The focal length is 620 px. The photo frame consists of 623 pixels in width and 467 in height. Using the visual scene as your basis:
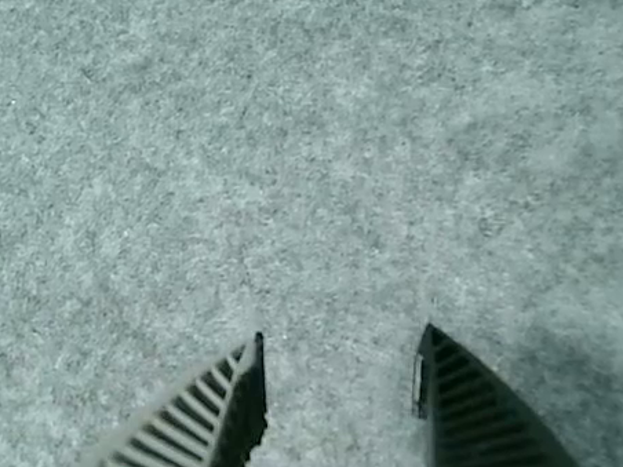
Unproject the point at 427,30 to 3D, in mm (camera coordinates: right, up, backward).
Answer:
(35, 61, -191)

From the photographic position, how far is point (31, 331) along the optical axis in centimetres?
21.4

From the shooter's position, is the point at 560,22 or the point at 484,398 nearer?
the point at 484,398

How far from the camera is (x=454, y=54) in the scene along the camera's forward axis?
0.185m

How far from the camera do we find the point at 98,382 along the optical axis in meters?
0.196

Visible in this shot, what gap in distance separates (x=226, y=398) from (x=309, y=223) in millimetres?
85

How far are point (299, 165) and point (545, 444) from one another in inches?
4.75

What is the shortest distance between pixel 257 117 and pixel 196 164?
0.085ft

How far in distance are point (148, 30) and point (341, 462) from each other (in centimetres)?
17.3

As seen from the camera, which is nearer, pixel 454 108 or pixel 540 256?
pixel 540 256

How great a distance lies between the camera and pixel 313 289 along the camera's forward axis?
0.582 ft

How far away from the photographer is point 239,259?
19.1 cm

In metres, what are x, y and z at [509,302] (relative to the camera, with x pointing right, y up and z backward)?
(0.050, -0.017, -0.155)

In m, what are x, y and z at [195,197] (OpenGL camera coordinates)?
(-0.038, 0.012, -0.205)

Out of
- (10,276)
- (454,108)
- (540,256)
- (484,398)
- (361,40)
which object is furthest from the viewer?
(10,276)

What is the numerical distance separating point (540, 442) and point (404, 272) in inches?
3.14

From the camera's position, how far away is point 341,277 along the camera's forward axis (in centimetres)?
17.5

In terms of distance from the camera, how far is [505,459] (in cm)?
8.9

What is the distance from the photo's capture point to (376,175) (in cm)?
18.2

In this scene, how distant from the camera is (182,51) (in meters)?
0.230

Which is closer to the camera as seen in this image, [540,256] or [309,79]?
[540,256]

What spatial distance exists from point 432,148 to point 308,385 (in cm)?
7.5

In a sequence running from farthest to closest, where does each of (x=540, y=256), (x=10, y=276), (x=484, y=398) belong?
(x=10, y=276), (x=540, y=256), (x=484, y=398)
